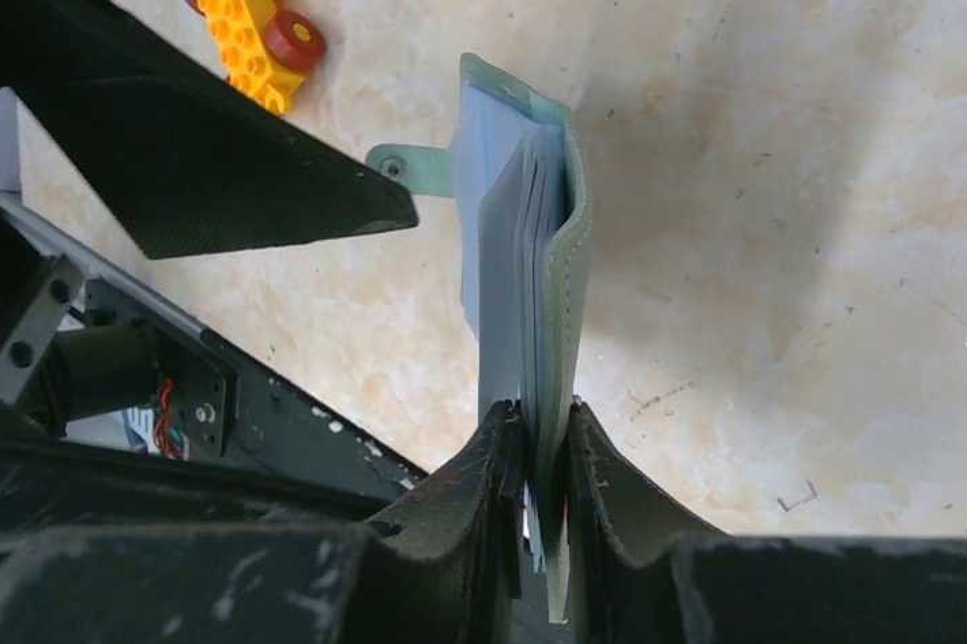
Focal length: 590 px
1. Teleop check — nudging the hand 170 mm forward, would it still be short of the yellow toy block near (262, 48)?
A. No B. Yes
B
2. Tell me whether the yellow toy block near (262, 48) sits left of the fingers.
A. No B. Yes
B
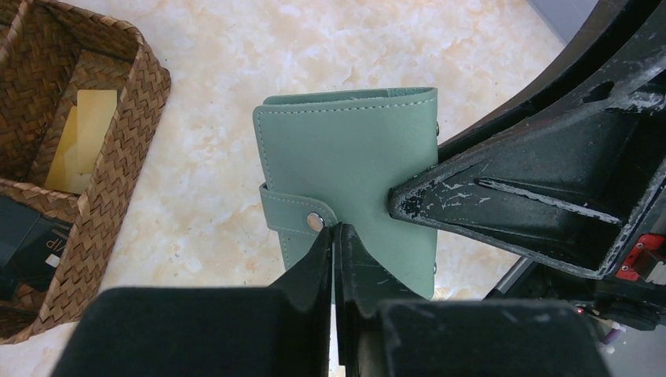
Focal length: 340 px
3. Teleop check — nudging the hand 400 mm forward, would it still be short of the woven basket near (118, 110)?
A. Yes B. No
B
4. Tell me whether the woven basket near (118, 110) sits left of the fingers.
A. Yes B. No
A
